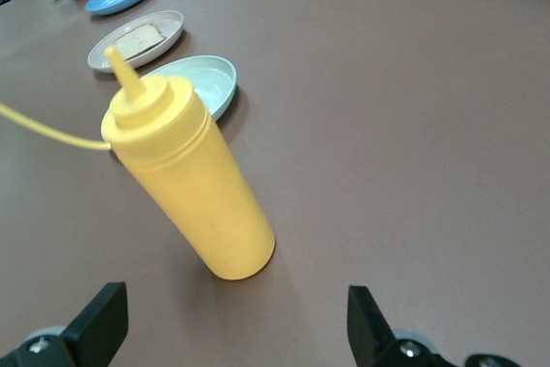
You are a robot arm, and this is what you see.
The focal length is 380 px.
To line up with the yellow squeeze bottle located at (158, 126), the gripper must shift left.
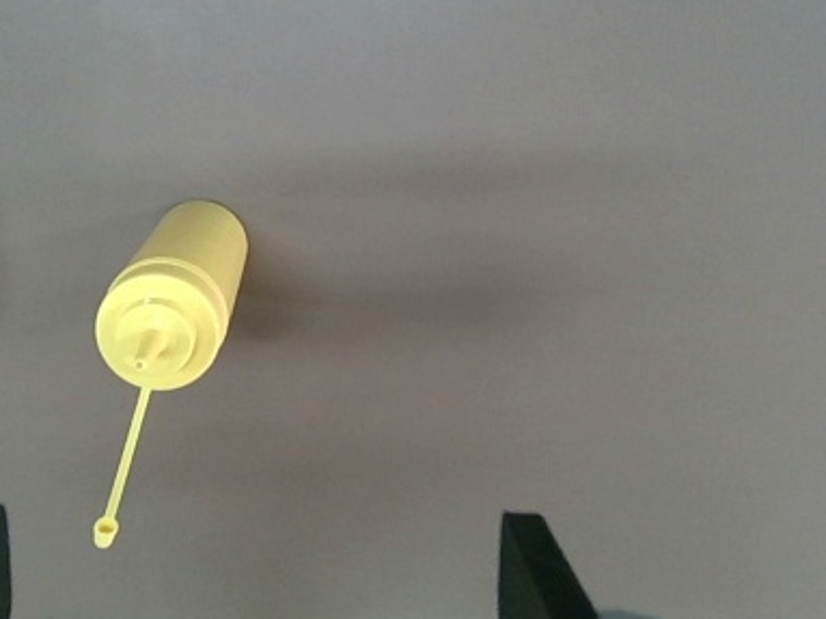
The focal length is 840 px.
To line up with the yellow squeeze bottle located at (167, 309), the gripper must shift left.
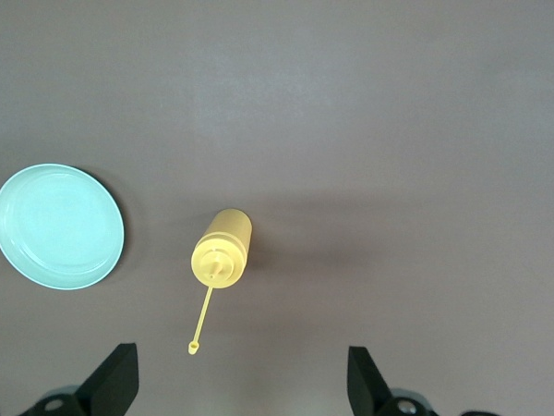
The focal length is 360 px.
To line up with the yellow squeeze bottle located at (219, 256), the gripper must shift left.
